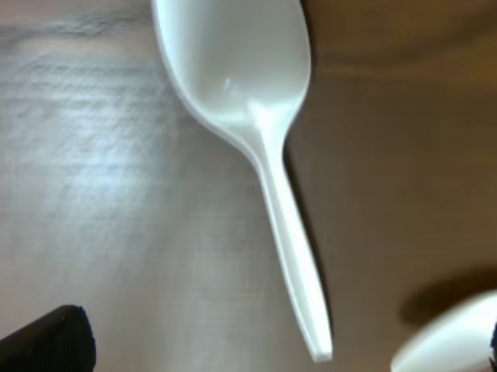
What's the horizontal offset of the white spoon at (231, 28) from the tool tip in this view? Roughly is fine. -> 13 millimetres to the left
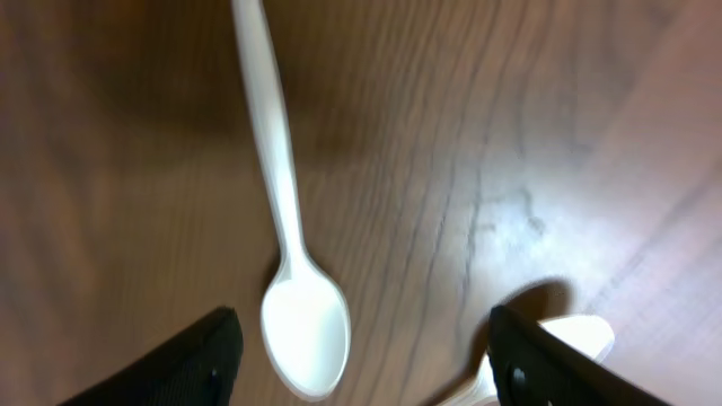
What's the horizontal offset of the white spoon at (584, 333) from the tool tip in this view? Roughly is fine. -> 107 millimetres to the right
